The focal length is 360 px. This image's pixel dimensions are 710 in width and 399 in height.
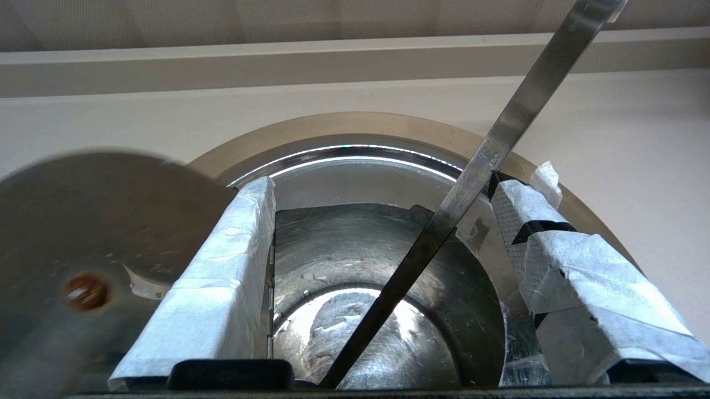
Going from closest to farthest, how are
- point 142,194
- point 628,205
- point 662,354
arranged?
point 662,354 < point 142,194 < point 628,205

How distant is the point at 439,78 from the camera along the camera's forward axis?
27.9cm

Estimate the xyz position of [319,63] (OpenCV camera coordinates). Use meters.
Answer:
(-0.028, -0.100, 0.260)

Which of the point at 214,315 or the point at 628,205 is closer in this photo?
the point at 214,315

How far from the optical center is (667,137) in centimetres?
25.2

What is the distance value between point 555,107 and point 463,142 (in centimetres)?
9.6

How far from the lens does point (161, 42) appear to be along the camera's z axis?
0.868 feet

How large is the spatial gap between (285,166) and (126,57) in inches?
5.58

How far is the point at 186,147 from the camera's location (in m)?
0.246

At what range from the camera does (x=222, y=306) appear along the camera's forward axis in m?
0.077

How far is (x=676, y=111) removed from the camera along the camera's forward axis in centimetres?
26.6

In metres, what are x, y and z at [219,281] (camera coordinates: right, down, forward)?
(-0.032, 0.019, 0.084)

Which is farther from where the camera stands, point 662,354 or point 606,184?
point 606,184

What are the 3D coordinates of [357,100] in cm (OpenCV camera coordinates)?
(0.0, -7.5, 26.5)

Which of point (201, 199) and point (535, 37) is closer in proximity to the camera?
point (201, 199)

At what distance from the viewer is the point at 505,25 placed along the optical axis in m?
0.272

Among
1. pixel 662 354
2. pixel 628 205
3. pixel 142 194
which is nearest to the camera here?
pixel 662 354

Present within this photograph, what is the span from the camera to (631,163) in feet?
0.786

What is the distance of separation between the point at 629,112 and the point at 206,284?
1.023ft

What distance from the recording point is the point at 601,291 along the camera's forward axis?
0.077 m

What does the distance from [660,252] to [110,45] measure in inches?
15.33

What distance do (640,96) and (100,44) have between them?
1.346 ft

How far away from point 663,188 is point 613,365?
0.223 metres
